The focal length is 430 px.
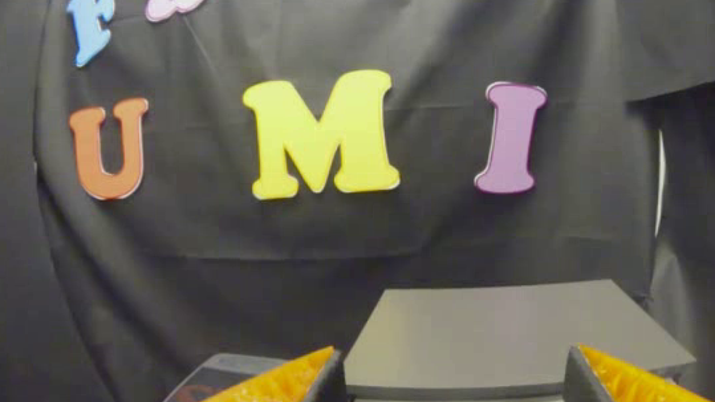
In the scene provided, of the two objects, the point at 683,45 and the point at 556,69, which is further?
the point at 556,69

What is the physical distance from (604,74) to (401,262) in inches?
16.78

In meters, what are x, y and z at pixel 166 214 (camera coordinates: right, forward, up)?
(-0.311, 0.637, -0.026)

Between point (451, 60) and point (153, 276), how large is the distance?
604mm

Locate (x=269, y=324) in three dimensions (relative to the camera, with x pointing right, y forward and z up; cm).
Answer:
(-14.1, 61.8, -21.1)

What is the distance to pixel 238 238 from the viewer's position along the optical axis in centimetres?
62.4

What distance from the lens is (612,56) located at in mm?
504

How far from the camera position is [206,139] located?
2.045 ft

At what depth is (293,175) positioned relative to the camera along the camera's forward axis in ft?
1.997

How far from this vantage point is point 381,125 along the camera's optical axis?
581 mm

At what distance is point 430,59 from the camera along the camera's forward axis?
560 mm

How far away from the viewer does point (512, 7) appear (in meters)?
0.530

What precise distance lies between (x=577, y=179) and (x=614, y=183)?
0.178ft

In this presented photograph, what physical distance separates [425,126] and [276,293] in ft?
1.150

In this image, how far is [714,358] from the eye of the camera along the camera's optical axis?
0.421 m

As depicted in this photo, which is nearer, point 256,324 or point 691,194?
point 691,194

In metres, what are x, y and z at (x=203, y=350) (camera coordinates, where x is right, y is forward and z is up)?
(-0.268, 0.633, -0.276)

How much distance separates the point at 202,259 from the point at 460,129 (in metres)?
0.448

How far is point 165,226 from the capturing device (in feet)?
2.093

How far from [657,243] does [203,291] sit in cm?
68.5
